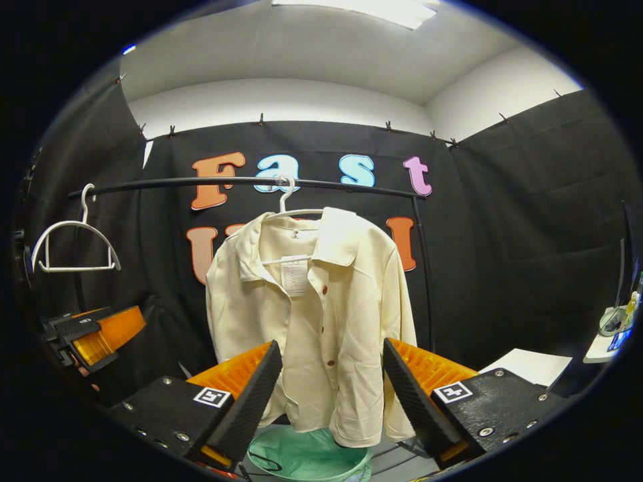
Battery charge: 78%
Work out whether the cream shirt at <315, 314> or the spot at <346, 171> is the more distant one. I'd go with the spot at <346, 171>.
Which is more close to camera, the spot at <478, 239> or the spot at <298, 226>? The spot at <298, 226> is nearer.
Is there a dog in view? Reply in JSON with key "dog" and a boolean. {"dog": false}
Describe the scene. A cream button-up garment hangs on a white hanger from a dark rail, with an empty white hanger to the left. Black fabric covers the walls behind it, decorated with colorful cut-out letters. Gripper fingers with orange parts reach in from below, near a green basin-like container.
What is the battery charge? 78%
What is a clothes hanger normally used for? Hanging up clothes
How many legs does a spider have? A spider has eight legs.
